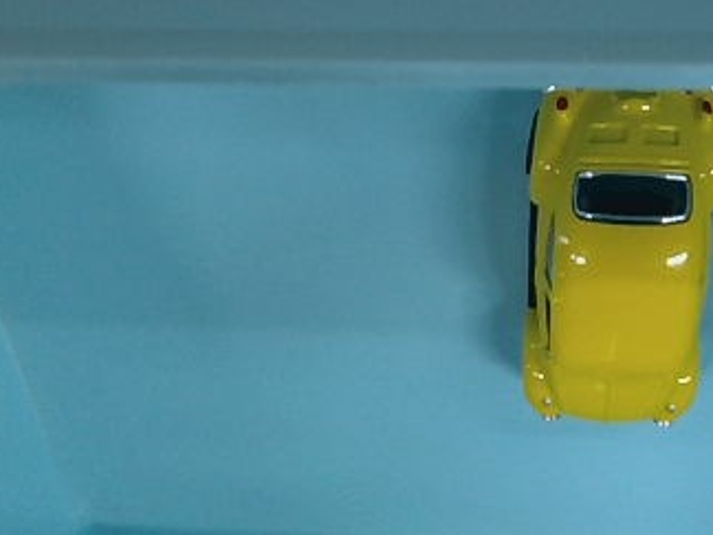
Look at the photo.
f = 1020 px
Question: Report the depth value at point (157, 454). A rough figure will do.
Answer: 35 centimetres.

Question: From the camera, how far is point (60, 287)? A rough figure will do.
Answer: 31 centimetres.

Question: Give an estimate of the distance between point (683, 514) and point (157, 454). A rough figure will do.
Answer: 17 centimetres.

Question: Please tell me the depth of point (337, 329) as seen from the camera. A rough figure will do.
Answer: 30 centimetres.

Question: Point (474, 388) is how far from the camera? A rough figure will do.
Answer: 30 centimetres.

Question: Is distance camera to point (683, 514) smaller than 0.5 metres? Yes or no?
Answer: Yes.

